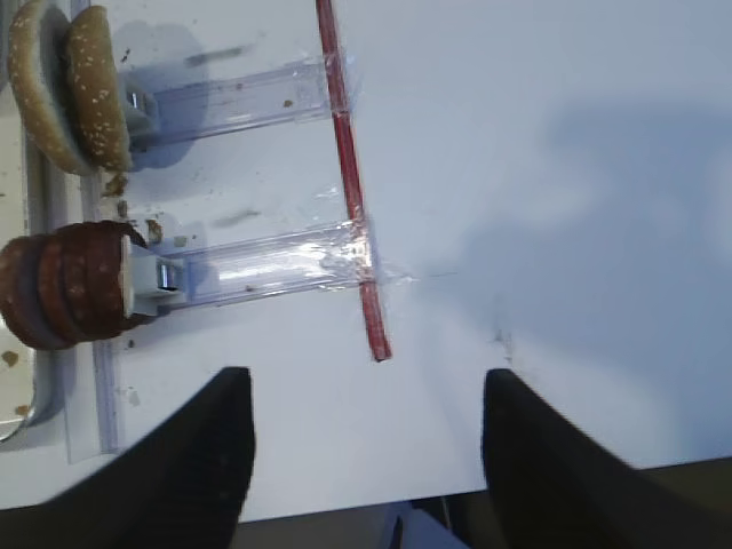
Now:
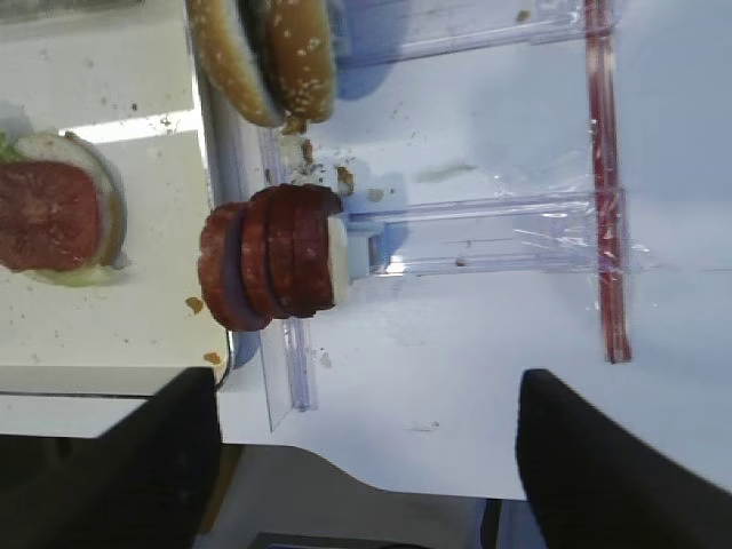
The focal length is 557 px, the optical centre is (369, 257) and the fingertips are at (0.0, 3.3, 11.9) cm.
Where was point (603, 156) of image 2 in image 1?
[352, 196]
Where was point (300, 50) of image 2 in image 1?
[93, 100]
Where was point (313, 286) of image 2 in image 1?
[105, 299]
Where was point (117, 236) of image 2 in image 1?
out of view
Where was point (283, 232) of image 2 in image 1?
[78, 249]
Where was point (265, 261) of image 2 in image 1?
[60, 274]
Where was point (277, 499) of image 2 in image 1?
out of view
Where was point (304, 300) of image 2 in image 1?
[98, 313]
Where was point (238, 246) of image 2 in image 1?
[36, 261]
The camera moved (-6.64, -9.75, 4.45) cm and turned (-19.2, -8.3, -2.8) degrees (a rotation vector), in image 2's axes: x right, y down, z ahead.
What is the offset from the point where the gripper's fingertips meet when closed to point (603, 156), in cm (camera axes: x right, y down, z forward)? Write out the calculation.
Same point in image 1: (352, 196)
Lens distortion: small
Corrected for the turn = (352, 196) rotated by (19.2, 8.3, 2.8) degrees = (444, -8)
Shift in y = -8 − 156 = -164 px
Pixels from centre = -8 − 257 = -265 px
Depth = (focal length × move down − pixels from centre × move ahead) ÷ shift = (557 × (-9.75) − (-265) × 4.45) ÷ (-164) = (-5430.75 − (-1179.25)) ÷ (-164) = -4251.5 ÷ (-164) = 25.9 cm
Right of the camera = (x − centre x) × depth ÷ focal length = (603 − 369) × 25.9 ÷ 557 = 10.9 cm
Down from the camera = (y − centre y) × depth ÷ focal length = (156 − 257) × 25.9 ÷ 557 = -4.7 cm
Offset = (right, down, depth) − fingertips = (10.9, -4.7, 25.9) − (0.0, 3.3, 11.9) = (10.9, -8.0, 14.0) cm
Between the fingers? no
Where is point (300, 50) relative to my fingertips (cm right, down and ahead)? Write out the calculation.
Same point in image 1: (93, 100)
Lens distortion: small
Corrected for the turn = (93, 100) rotated by (19.2, 8.3, 2.8) degrees = (164, -127)
Shift in y = -127 − 50 = -177 px
Pixels from centre = -127 − 257 = -384 px
Depth = (focal length × move down − pixels from centre × move ahead) ÷ shift = (557 × (-9.75) − (-384) × 4.45) ÷ (-177) = (-5430.75 − (-1708.8)) ÷ (-177) = -3721.95 ÷ (-177) = 21.0 cm
Right of the camera = (x − centre x) × depth ÷ focal length = (300 − 369) × 21.0 ÷ 557 = -2.6 cm
Down from the camera = (y − centre y) × depth ÷ focal length = (50 − 257) × 21.0 ÷ 557 = -7.8 cm
Offset = (right, down, depth) − fingertips = (-2.6, -7.8, 21.0) − (0.0, 3.3, 11.9) = (-2.6, -11.1, 9.1) cm
Between the fingers? no
